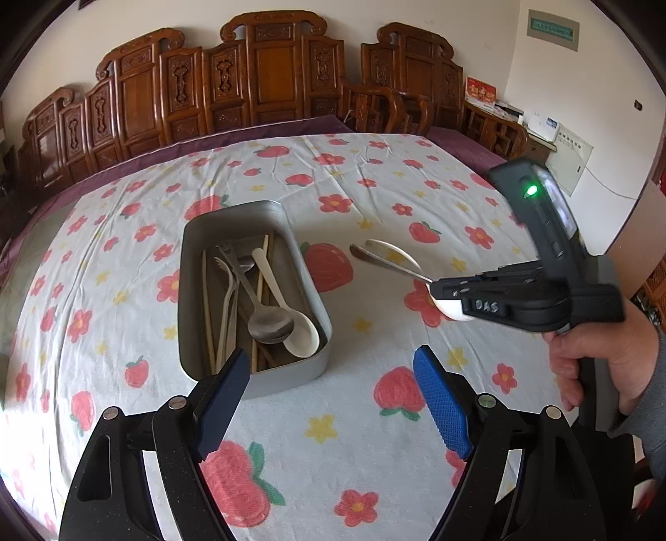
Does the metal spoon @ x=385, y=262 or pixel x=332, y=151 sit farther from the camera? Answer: pixel x=332, y=151
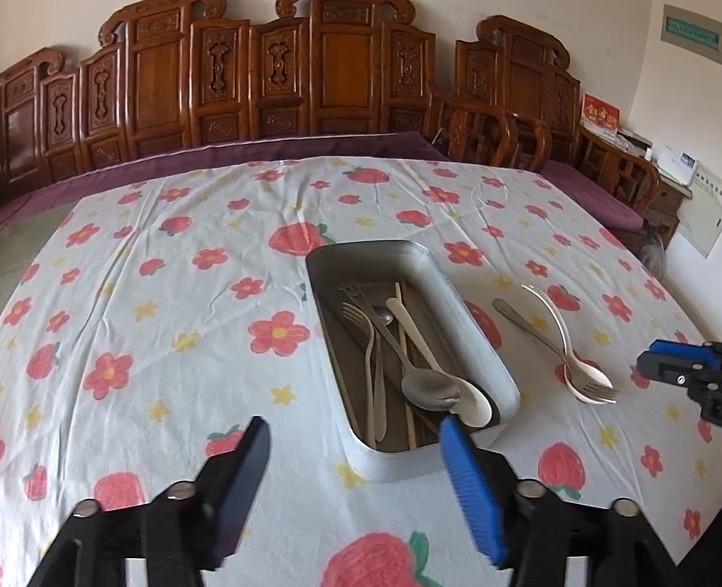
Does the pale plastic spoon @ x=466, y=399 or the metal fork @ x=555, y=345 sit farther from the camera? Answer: metal fork
